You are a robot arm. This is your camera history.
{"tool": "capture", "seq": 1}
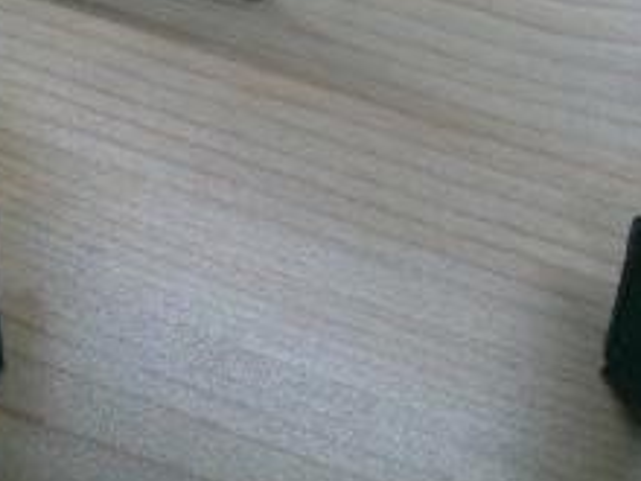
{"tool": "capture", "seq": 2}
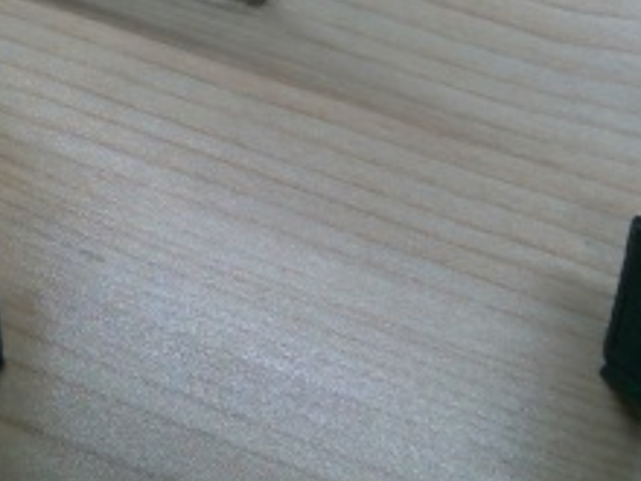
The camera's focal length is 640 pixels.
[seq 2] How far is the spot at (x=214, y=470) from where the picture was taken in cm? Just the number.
9.2
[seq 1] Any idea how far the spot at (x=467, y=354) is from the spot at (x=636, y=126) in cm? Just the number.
5.5
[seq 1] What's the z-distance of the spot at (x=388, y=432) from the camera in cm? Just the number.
9.7
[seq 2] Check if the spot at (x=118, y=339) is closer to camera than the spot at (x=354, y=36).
Yes.
